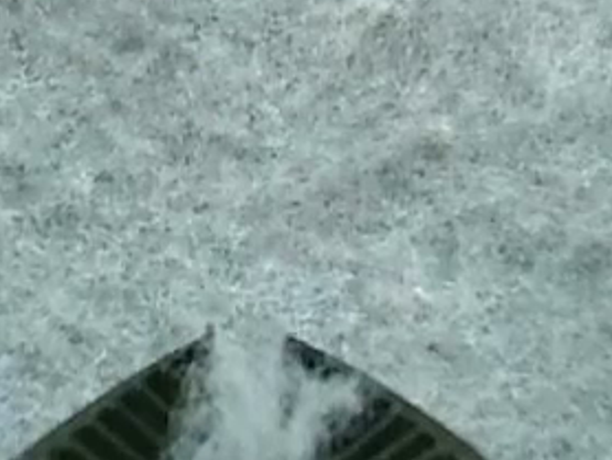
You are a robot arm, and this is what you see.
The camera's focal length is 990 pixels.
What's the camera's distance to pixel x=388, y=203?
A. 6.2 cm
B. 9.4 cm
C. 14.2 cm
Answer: C
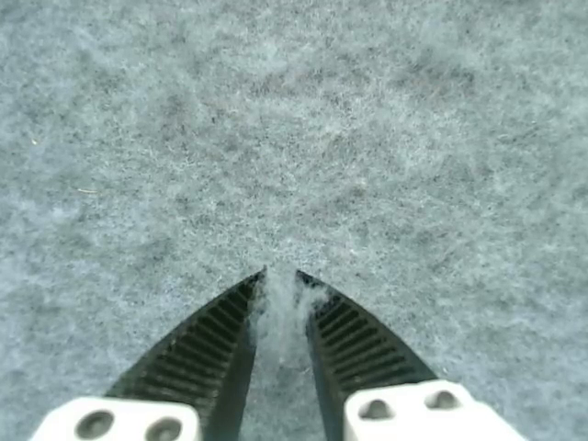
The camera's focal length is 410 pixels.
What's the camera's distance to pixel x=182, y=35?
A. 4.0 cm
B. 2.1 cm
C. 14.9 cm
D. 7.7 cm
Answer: C
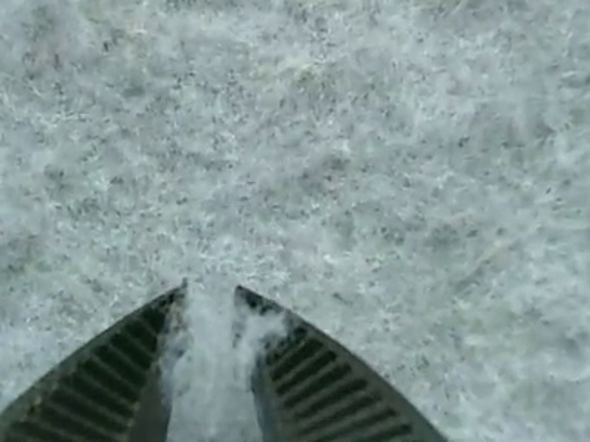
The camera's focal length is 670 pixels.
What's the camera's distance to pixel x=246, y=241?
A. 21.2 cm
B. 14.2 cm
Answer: B
